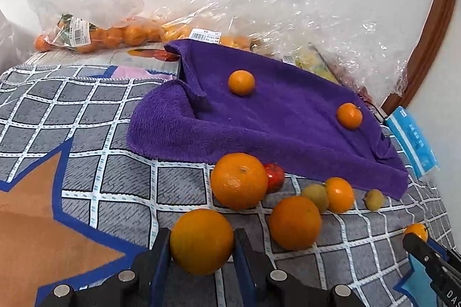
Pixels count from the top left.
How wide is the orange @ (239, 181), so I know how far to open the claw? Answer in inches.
1.6
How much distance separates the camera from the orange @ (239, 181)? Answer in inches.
5.8
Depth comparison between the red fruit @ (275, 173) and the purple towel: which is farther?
purple towel
